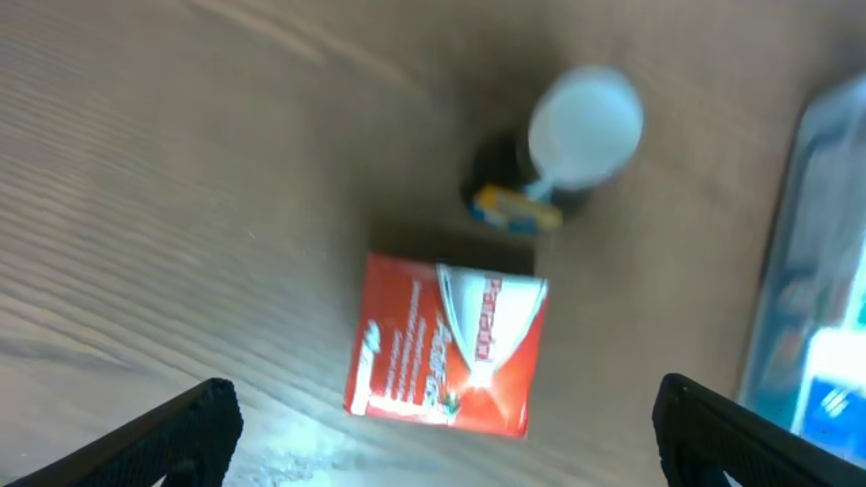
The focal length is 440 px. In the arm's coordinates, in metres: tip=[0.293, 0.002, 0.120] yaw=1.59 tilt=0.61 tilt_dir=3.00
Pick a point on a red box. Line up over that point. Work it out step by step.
Red box: pixel (451, 344)
Going straight down, the gripper lands at: (408, 353)
Offset right in the image ≈ 0.019 m
Offset up in the image ≈ 0.004 m
Image right, in the arm's axes = (cos(yaw), sin(yaw)) = (cos(1.59), sin(1.59)) = (-0.019, 1.000)
Image up, in the arm's axes = (-sin(yaw), cos(yaw)) = (-1.000, -0.019)
Move = offset right × image right + offset up × image up = 0.019 × (-0.019, 1.000) + 0.004 × (-1.000, -0.019) = (-0.004, 0.019) m
Goal = tip + move = (0.293, 0.002) + (-0.004, 0.019) = (0.289, 0.021) m
Length of the move = √((-0.004)² + 0.019²) = 0.019 m
Lined up already (within 0.02 m)? 0.019 < 0.02, so yes
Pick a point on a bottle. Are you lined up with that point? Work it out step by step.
Bottle: pixel (582, 129)
Going straight down, the gripper lands at: (408, 353)
Offset right in the image ≈ 0.045 m
Offset up in the image ≈ 0.072 m
Image right, in the arm's axes = (cos(yaw), sin(yaw)) = (cos(1.59), sin(1.59)) = (-0.019, 1.000)
Image up, in the arm's axes = (-sin(yaw), cos(yaw)) = (-1.000, -0.019)
Move = offset right × image right + offset up × image up = 0.045 × (-0.019, 1.000) + 0.072 × (-1.000, -0.019) = (-0.073, 0.044) m
Goal = tip + move = (0.293, 0.002) + (-0.073, 0.044) = (0.220, 0.046) m
Length of the move = √((-0.073)² + 0.044²) = 0.085 m
Lined up (within 0.02 m)? 0.085 ≥ 0.02, so no
